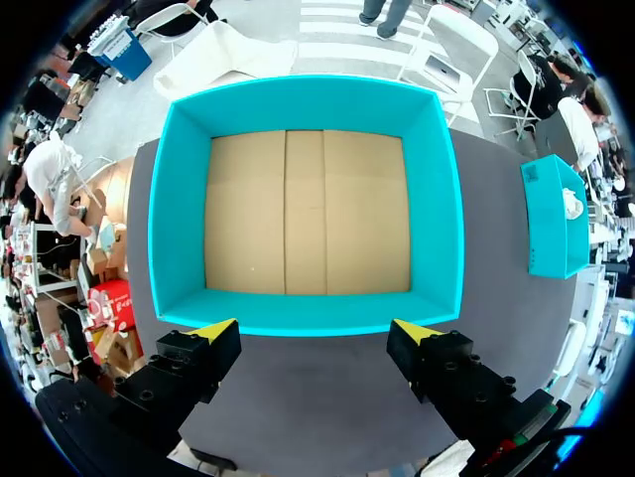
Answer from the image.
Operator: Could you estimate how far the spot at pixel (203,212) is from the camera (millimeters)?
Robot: 327 millimeters
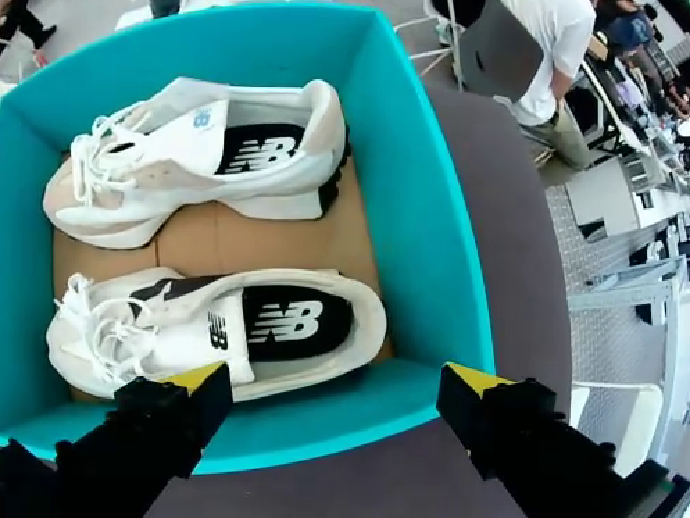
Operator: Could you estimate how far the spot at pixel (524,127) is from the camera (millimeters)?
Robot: 851 millimeters
